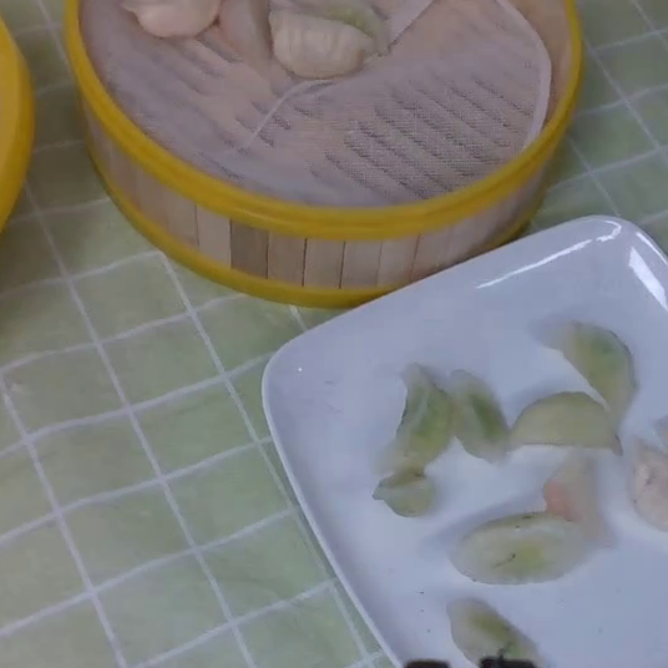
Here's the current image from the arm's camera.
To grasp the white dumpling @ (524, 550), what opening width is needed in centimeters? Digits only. 3.2
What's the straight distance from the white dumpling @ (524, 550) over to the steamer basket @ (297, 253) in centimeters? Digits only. 17.7
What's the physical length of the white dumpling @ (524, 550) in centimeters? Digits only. 6.5
